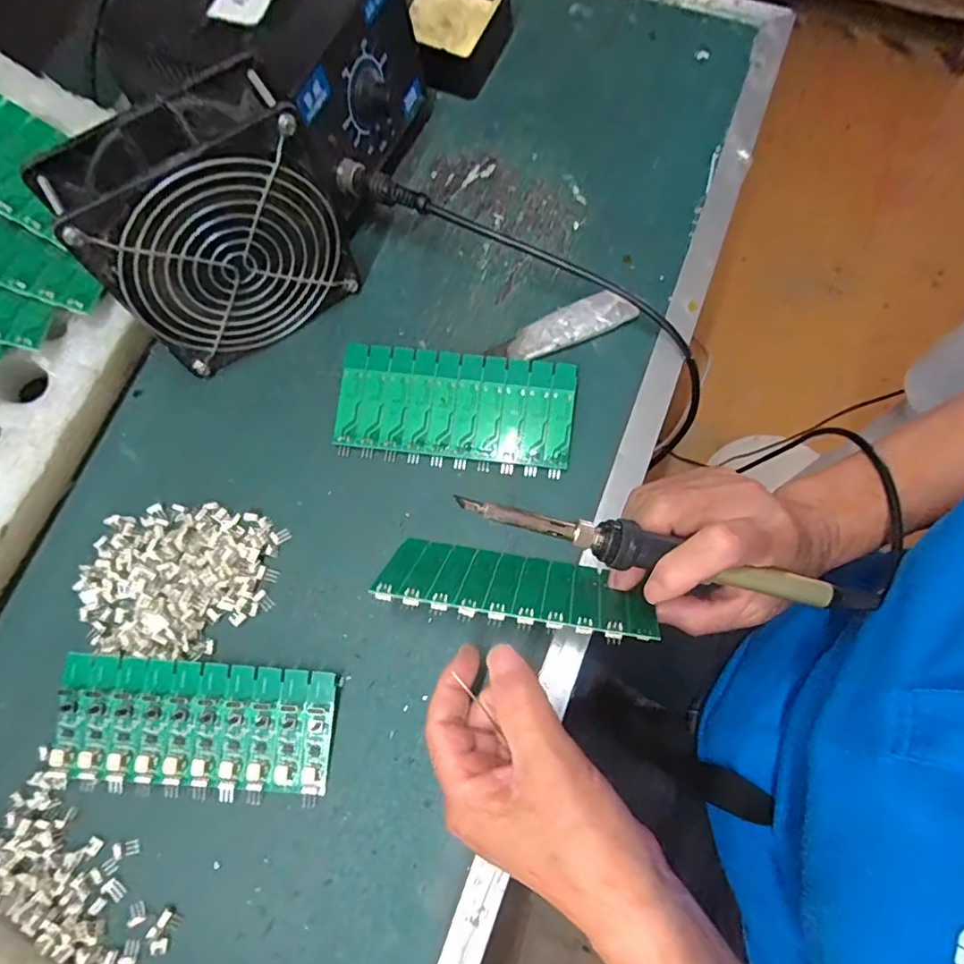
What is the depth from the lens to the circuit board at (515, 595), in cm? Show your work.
Opposite edges: (379, 573), (656, 617)
Physical size across the view ≈ 14.5 cm
Apparent size = √((656 - 379)² + (617 - 573)²) = 280 px
Focal length ≈ 570 px
Distance from the camera = focal length × physical size / apparent size = 570 × 14.5 / 280 = 29.5 cm
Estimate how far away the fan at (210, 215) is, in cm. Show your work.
Opposite edges: (137, 104), (270, 347)
Physical size across the view ≈ 14.7 cm
Apparent size = √((270 - 137)² + (347 - 104)²) = 277 px
Distance from the camera = focal length × physical size / apparent size = 570 × 14.7 / 277 = 30.2 cm
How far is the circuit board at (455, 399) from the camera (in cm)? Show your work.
Opposite edges: (338, 396), (574, 419)
Physical size across the view ≈ 14.1 cm
Apparent size = √((574 - 338)² + (419 - 396)²) = 237 px
Distance from the camera = focal length × physical size / apparent size = 570 × 14.1 / 237 = 33.9 cm
